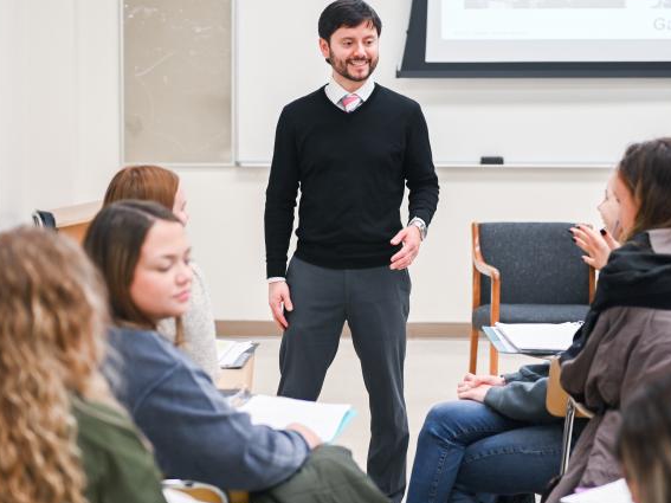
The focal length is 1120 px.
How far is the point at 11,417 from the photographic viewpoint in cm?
143

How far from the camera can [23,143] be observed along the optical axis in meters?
5.24

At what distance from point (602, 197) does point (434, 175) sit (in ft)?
9.33

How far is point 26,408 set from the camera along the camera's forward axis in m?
1.43

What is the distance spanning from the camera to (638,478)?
1.36 meters

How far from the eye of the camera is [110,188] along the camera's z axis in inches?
108

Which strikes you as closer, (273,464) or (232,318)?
(273,464)

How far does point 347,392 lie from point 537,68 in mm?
2097

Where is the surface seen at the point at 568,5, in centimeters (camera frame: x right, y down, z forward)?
(125, -133, 603)

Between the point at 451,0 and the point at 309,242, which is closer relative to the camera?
the point at 309,242

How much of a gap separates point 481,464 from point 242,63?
12.3 ft

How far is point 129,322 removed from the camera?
6.37ft

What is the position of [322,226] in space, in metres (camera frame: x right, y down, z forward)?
(-0.04, -0.08, 3.47)

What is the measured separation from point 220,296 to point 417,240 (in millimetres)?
3122

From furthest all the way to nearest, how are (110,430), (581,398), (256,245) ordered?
(256,245)
(581,398)
(110,430)

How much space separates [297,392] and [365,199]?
2.10 feet

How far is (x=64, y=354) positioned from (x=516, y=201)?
502 cm

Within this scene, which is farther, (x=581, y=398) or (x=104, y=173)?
(x=104, y=173)

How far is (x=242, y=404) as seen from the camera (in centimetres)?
241

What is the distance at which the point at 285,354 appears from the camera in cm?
354

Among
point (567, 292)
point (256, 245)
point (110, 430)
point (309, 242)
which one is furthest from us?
point (256, 245)

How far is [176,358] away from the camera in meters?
1.90

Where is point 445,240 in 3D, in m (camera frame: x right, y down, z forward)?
(0.62, -0.06, 6.33)
